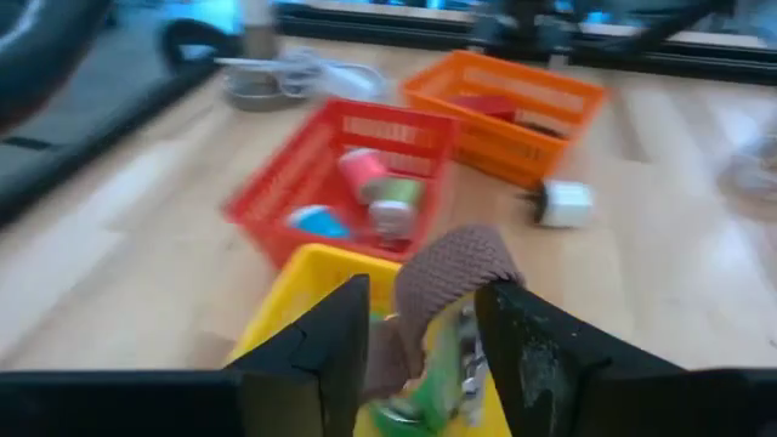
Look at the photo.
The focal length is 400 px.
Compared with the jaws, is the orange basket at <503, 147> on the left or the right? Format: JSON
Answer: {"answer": "right"}
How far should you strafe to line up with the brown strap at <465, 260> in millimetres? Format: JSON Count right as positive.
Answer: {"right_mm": 9}
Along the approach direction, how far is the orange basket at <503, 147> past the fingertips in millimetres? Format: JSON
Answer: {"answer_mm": 213}
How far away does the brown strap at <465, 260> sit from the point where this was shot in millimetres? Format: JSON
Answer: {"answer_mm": 101}
